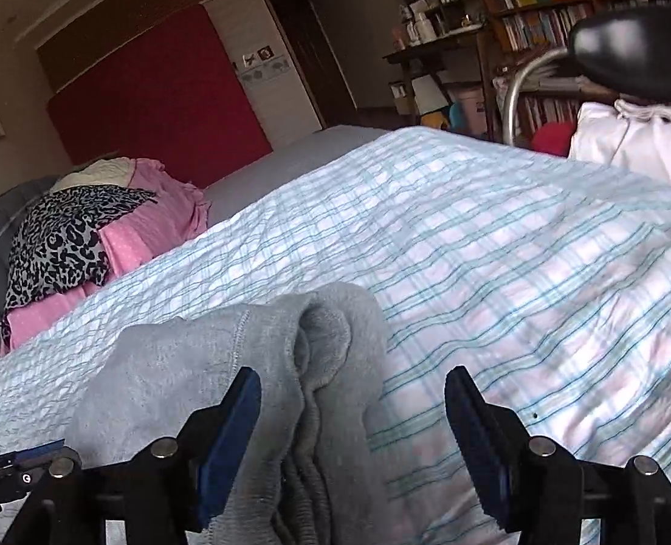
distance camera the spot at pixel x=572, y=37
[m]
About 0.6 metres from the camera.
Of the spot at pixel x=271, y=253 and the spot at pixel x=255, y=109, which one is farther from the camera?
I'd go with the spot at pixel x=255, y=109.
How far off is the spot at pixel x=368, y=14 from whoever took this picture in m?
3.3 metres.
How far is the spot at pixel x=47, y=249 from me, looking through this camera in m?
It's roughly 0.9 metres from the lens.
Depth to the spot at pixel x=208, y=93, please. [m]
I'd say 2.9 metres.
